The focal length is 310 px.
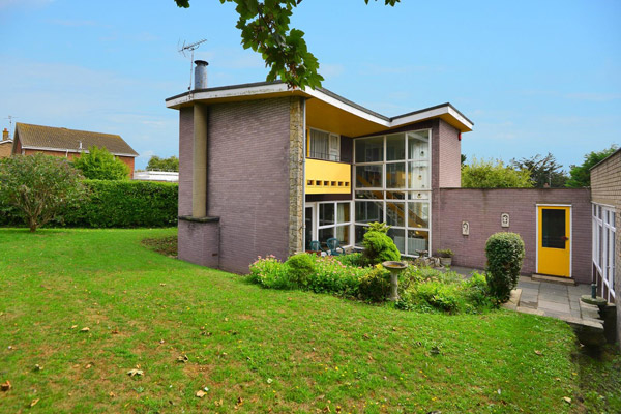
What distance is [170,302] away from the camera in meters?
6.49

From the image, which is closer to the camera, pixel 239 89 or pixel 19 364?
pixel 19 364

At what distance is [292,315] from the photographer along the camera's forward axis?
6.11 meters

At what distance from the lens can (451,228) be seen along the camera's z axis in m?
13.2

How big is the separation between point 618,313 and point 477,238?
22.4ft

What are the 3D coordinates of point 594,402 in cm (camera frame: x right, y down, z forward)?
(381, 261, 416)

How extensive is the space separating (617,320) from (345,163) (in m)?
10.5

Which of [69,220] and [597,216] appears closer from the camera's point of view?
[597,216]

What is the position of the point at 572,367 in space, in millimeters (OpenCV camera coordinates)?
(4162, 2553, 4922)

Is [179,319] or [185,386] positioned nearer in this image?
[185,386]

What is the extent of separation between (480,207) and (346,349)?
10.2 meters

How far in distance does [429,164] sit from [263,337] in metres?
11.3

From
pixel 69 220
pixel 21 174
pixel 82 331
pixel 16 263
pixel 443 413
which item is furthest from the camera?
pixel 69 220

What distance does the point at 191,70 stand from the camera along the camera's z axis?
1321 centimetres

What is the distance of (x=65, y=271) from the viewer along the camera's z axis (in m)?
8.44

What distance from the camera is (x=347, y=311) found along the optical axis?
256 inches

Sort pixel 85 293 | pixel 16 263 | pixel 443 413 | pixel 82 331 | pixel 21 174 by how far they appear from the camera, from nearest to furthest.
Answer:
pixel 443 413 → pixel 82 331 → pixel 85 293 → pixel 16 263 → pixel 21 174

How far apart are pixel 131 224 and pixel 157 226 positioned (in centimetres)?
153

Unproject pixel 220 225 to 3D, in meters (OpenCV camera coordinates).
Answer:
(-3.67, 0.74, 12.70)

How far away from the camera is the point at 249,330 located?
5.30m

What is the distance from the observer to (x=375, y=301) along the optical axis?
747 cm

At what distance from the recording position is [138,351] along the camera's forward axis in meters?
4.52

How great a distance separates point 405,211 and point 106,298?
1179 cm
